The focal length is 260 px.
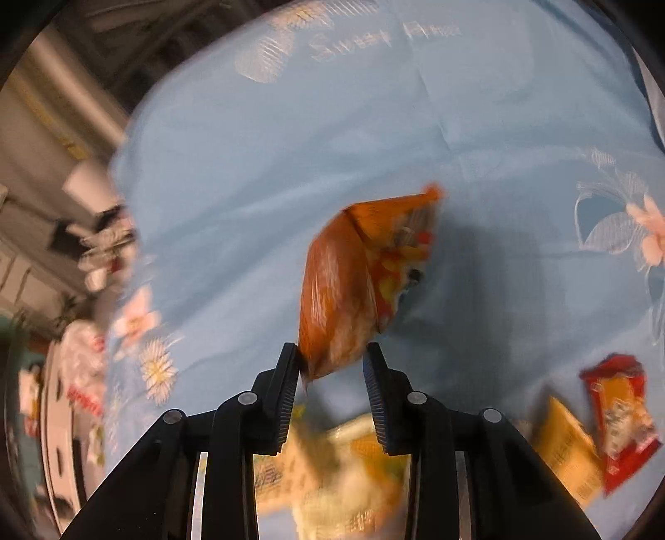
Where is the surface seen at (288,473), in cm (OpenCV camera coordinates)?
(-2.4, 11.0, 11.7)

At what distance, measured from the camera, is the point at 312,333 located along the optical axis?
0.10 meters

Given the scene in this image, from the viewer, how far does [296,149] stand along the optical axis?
0.859 feet

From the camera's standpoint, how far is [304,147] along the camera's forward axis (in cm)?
25.8

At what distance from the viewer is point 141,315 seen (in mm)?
260

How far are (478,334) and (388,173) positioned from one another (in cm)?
15.4

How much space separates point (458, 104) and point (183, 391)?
15.81 inches

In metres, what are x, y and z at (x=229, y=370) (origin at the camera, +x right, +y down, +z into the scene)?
(-0.081, 0.070, 0.186)

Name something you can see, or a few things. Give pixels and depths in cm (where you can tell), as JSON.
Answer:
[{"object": "blue flowered bedsheet", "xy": [291, 137], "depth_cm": 26.1}, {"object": "red packet", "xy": [624, 420]}, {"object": "yellow packet", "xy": [565, 449]}]

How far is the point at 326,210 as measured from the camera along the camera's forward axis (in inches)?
8.50

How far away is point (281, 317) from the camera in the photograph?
0.19m

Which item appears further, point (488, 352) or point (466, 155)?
point (466, 155)

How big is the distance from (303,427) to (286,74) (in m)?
0.35

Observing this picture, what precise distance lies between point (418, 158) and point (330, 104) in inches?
4.85

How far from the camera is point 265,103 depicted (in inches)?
9.82

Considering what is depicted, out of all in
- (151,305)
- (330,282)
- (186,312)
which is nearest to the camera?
(330,282)

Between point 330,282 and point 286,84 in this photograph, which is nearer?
point 330,282

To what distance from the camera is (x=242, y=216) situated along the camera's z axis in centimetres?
25.9
